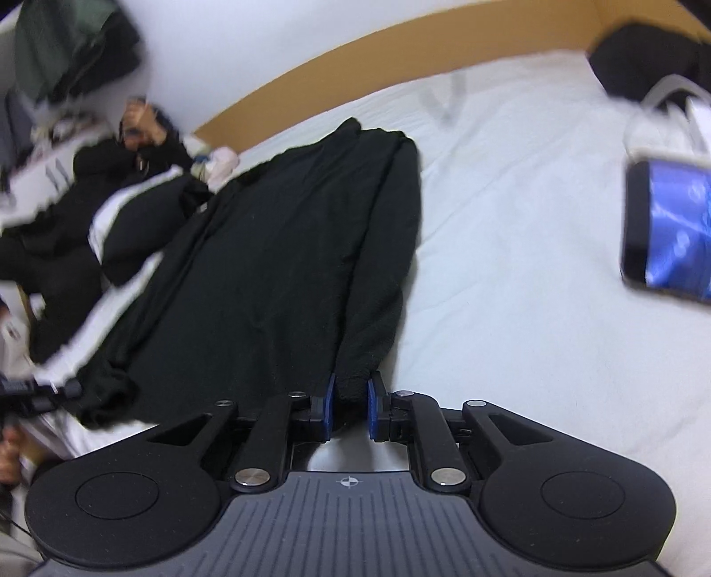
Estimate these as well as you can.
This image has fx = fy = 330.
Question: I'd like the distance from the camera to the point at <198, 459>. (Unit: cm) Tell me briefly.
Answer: From where the picture was taken, the point at <198, 459> is about 6.1cm away.

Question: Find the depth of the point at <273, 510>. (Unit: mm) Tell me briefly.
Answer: The point at <273, 510> sits 49mm from the camera.

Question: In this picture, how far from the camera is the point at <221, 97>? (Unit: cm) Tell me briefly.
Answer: In this image, the depth of the point at <221, 97> is roughly 93.2cm.

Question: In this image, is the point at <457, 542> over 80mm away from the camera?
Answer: No

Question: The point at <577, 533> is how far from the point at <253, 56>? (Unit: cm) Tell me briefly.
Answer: The actual distance between the point at <253, 56> and the point at <577, 533> is close to 119.5cm.

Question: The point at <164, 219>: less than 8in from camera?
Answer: No

